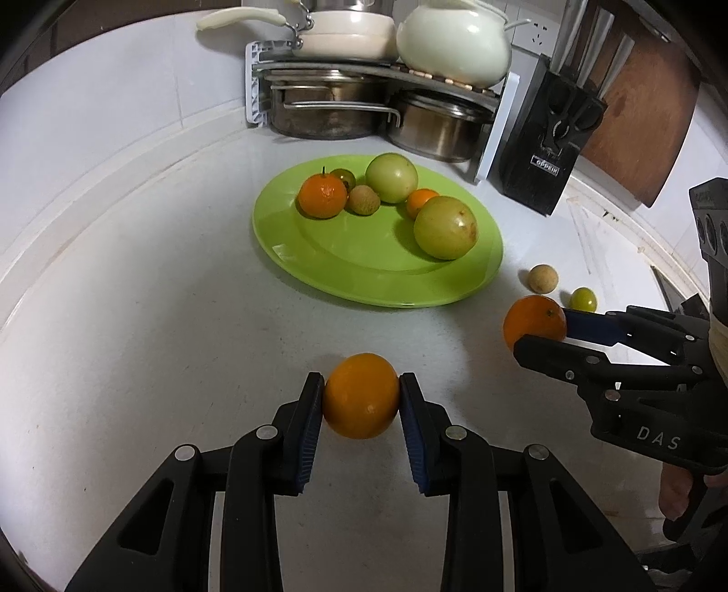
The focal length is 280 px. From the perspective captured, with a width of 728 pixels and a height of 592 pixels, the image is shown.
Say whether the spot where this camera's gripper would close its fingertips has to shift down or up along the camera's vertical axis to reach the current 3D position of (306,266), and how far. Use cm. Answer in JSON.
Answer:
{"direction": "up", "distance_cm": 6.3}

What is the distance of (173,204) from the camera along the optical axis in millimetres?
242

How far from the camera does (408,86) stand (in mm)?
349

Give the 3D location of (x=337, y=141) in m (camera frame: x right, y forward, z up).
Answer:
(-0.035, 0.374, 0.257)

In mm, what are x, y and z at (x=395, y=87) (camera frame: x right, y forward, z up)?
(57, 349, 360)

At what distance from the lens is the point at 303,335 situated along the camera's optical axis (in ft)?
0.553

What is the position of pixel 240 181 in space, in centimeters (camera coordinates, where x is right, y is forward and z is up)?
(-13.8, 27.6, 14.6)

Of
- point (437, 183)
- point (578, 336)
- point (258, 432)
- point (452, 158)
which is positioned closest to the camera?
point (258, 432)

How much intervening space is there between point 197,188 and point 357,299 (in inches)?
9.91

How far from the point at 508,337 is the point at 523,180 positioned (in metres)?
0.278

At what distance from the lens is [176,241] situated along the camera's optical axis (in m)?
0.207

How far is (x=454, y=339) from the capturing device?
17.9cm

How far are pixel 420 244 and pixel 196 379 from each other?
17.9 centimetres

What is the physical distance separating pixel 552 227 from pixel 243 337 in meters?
0.387

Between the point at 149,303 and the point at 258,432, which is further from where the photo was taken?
the point at 149,303

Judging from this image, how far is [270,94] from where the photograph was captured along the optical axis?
356 millimetres

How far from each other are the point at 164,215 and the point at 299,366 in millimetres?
230

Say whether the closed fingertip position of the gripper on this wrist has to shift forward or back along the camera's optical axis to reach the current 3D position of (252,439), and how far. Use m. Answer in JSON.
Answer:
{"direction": "back", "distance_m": 0.058}

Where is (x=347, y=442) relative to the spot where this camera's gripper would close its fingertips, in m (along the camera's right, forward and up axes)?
(-0.007, 0.003, -0.034)

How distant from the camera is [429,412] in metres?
0.091

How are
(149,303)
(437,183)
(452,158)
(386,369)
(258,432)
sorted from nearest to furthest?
1. (258,432)
2. (386,369)
3. (149,303)
4. (437,183)
5. (452,158)

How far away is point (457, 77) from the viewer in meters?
0.240

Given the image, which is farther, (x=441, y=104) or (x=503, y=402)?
(x=441, y=104)

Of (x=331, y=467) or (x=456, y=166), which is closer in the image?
(x=331, y=467)

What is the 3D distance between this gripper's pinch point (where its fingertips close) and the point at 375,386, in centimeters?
2.6

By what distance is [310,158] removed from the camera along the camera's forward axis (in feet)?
1.059

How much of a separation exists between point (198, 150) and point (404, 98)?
323 mm
